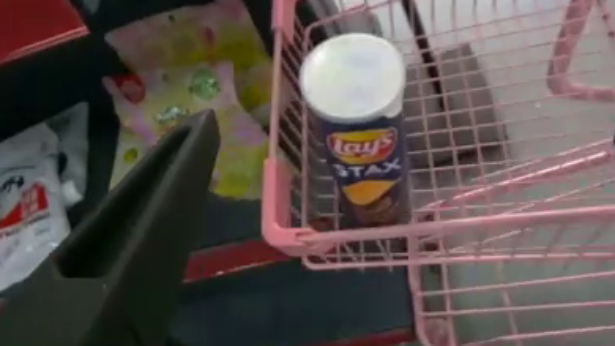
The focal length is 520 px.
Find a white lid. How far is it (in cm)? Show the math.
Location: (354, 65)
Edge pixels: (300, 77), (404, 77)
Span in pixels = 404 − 300 = 104 px
Actual span ≈ 6.9 cm
Depth = focal length × actual span / span in pixels = 520 × 6.9 / 104 = 34.5 cm
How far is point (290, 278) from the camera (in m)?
1.048
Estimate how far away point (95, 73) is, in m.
0.793
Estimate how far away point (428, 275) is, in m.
1.019
